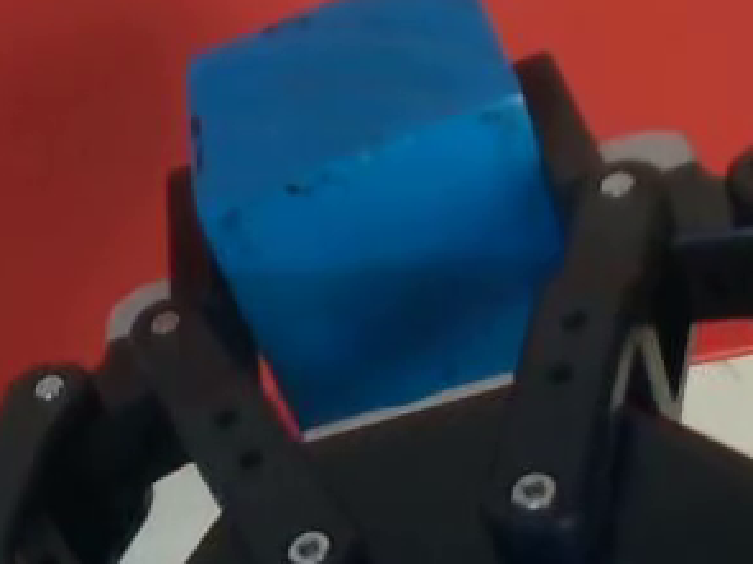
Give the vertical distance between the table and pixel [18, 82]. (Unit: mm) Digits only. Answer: 0
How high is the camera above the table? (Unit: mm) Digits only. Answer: 347
